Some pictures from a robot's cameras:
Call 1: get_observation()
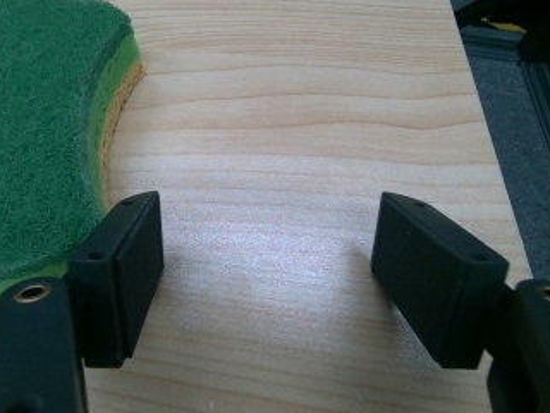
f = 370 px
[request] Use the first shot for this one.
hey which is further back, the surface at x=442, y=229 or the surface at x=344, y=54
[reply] surface at x=344, y=54
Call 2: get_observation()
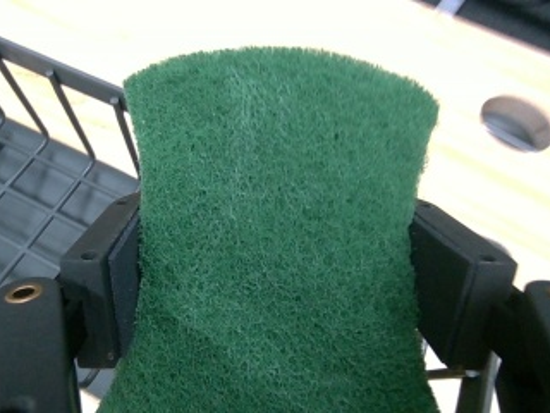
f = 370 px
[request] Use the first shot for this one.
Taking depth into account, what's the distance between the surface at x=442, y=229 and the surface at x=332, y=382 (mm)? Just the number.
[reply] 52
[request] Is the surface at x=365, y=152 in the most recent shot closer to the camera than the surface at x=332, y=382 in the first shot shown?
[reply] Yes.
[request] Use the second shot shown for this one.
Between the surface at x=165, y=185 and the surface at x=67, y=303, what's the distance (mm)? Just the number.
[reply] 29
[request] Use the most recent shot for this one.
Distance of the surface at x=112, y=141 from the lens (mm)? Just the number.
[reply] 225
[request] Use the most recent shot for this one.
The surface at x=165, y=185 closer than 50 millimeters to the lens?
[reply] No.
